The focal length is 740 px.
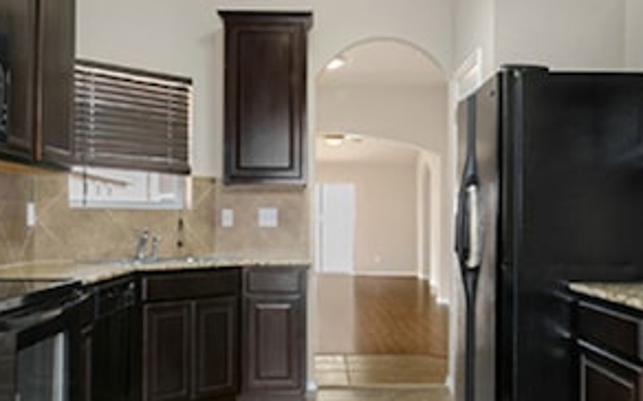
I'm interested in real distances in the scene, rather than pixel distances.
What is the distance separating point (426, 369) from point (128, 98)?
9.48ft

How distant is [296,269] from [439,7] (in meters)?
1.99

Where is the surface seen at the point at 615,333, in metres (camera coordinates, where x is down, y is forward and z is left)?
(0.45, 2.49, -0.99)

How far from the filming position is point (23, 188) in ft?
12.7

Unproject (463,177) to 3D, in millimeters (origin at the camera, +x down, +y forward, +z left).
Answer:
(-110, 3485, -671)

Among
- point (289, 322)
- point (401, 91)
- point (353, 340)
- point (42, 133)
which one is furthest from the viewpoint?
point (401, 91)

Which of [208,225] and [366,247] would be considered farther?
[366,247]

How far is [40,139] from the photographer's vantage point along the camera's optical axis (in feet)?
10.4

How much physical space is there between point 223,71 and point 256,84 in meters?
0.23

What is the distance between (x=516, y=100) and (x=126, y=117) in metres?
2.53

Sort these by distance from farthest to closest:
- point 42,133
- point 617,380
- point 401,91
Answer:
point 401,91
point 42,133
point 617,380

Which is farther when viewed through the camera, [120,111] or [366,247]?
[366,247]

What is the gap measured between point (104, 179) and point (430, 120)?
5067mm

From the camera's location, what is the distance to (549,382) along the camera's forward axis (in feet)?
9.47

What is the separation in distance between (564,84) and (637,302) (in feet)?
3.12

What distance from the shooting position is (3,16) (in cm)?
281

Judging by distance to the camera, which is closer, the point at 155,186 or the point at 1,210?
the point at 1,210

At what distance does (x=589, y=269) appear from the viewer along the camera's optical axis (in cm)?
286

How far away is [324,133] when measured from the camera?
912cm

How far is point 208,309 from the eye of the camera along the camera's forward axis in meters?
4.19

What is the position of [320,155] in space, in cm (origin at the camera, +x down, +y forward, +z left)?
(-79, 1295, 2)

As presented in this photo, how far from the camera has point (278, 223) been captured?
484 centimetres

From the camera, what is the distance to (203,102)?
15.8 ft
